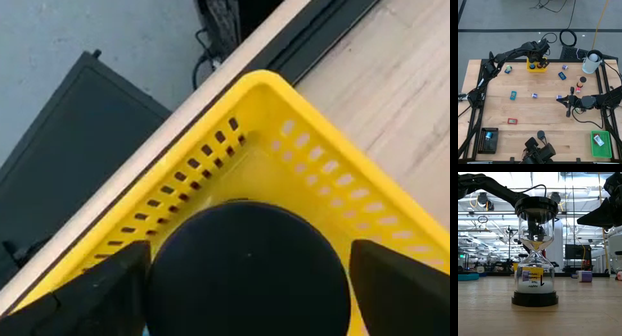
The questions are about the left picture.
How far is the yellow tray @ (336, 165) from my fingertips (millimetres)? Digits only.
Answer:
51
How far is the black round cap @ (244, 299) laterally from where the fingertips are (millimetres)? Digits only. Use signs: + is right.
Answer:
-3
